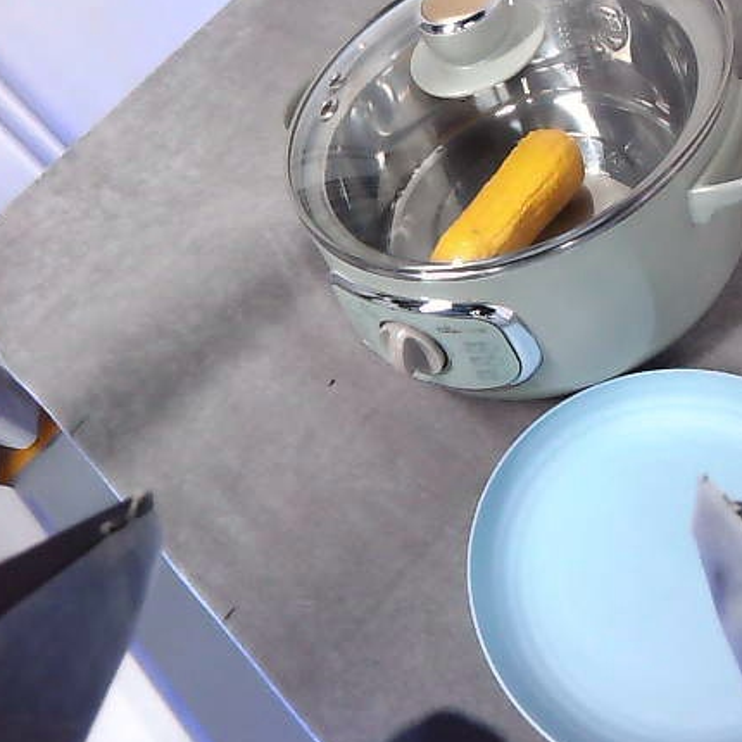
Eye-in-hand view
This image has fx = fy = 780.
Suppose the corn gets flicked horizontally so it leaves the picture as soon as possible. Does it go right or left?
Right
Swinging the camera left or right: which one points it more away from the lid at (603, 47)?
Left
